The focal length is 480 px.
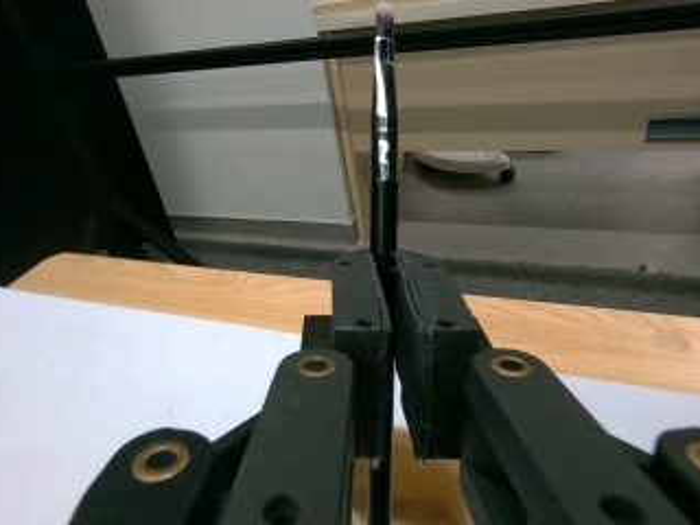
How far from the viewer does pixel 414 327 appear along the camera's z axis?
3.25 inches

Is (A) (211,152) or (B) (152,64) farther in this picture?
(A) (211,152)

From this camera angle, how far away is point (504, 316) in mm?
405

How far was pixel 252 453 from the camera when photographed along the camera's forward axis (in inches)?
2.14

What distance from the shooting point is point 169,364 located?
389mm

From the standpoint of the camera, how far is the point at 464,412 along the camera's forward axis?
0.078m

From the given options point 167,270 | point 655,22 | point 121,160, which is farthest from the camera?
point 121,160

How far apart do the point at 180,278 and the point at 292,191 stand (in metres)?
1.104

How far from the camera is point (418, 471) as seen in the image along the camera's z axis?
0.231m

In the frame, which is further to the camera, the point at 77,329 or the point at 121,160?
the point at 121,160

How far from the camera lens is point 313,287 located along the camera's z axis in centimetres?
47.7

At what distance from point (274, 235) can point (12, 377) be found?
1.329 metres

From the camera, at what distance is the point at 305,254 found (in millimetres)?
1635

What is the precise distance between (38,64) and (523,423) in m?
1.551

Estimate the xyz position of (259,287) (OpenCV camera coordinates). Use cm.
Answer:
(-9.4, 2.6, 49.1)

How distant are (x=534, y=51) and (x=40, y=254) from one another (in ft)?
4.862

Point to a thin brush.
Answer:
(381,121)

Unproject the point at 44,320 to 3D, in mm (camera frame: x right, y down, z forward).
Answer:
(-304, 58, 466)
